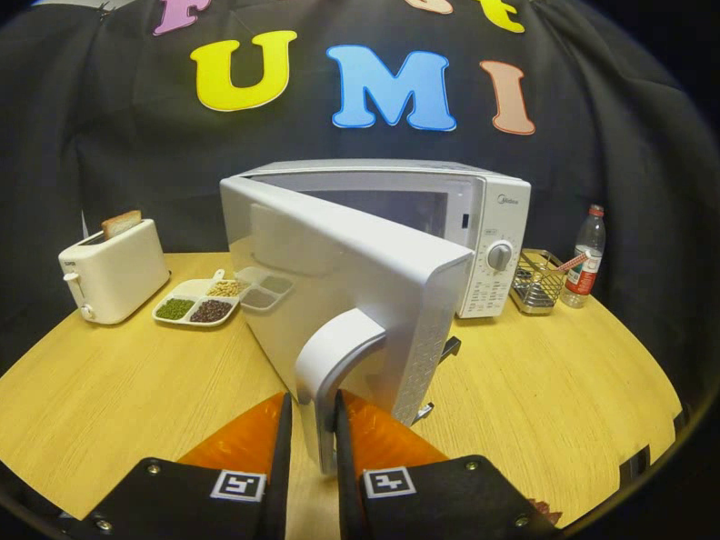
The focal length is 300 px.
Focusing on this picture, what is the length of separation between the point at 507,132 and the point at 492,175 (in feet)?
1.837

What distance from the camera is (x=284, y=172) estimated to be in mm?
333

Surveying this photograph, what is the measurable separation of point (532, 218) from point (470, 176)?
59.7 cm

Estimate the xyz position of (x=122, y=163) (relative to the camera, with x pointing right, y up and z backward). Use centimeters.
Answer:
(-68.3, 38.0, -61.9)

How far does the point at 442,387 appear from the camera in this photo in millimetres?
319

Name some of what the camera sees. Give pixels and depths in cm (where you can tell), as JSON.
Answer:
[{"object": "wire basket", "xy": [535, 283]}, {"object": "white microwave", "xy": [495, 212], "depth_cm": 35.4}, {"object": "wooden table", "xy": [113, 394], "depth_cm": 24.5}, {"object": "white toaster", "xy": [113, 268], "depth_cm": 37.2}, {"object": "plastic bottle", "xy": [585, 257]}, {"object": "white divided tray", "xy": [199, 301], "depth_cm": 46.7}]

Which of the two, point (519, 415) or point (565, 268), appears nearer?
point (519, 415)

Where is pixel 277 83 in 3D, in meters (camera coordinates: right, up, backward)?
(-0.191, 0.575, -0.623)

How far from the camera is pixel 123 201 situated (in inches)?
26.27

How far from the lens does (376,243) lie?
0.123 metres

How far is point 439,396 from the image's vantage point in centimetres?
30.5

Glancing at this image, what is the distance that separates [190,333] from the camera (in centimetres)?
39.5

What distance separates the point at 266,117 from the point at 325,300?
0.724m

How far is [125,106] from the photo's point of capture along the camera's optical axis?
544mm

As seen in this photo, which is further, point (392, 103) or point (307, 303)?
point (392, 103)

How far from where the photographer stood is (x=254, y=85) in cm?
61.6

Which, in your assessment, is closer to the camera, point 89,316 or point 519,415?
point 519,415

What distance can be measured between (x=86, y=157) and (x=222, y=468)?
105.8 cm
